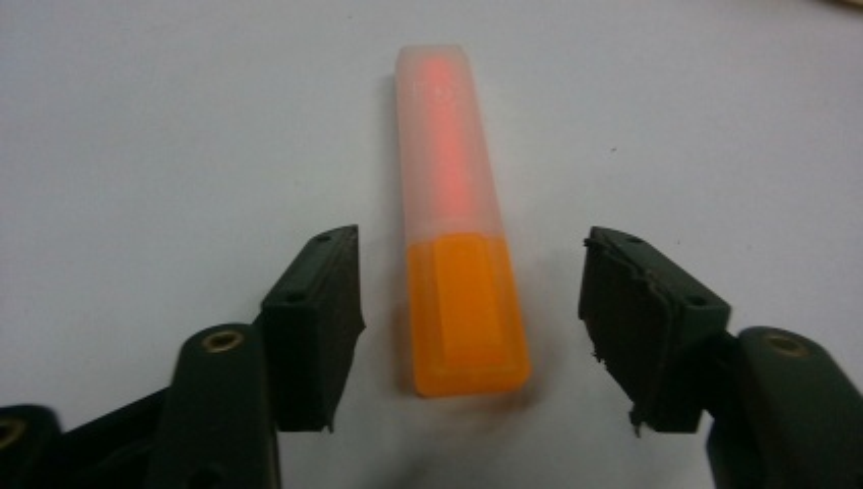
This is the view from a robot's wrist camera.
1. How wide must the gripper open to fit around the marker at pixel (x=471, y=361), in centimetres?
2.6 centimetres
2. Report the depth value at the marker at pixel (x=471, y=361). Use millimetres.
97 millimetres
